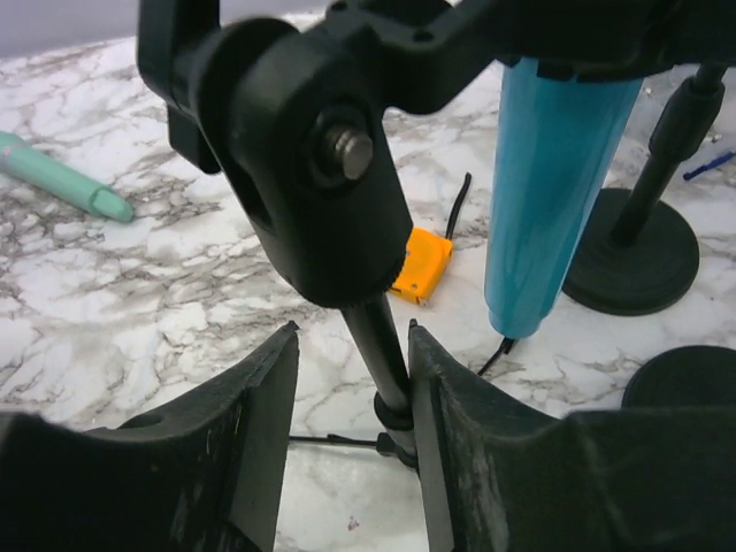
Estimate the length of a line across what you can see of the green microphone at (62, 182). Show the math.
True size ≈ 3.2 cm
Edge pixels: (56, 196), (69, 168)
Size in pixels = √((69 − 56)² + (196 − 168)²) = 31 px
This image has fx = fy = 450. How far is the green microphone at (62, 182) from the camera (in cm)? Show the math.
Depth = focal length × true size ÷ size in pixels = 450 × 3.2 ÷ 31 = 46.5 cm
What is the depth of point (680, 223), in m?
0.335
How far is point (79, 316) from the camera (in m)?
0.399
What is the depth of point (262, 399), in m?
0.088
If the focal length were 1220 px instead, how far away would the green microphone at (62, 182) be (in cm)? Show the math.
Depth = focal length × true size ÷ size in pixels = 1220 × 3.2 ÷ 31 = 125.9 cm
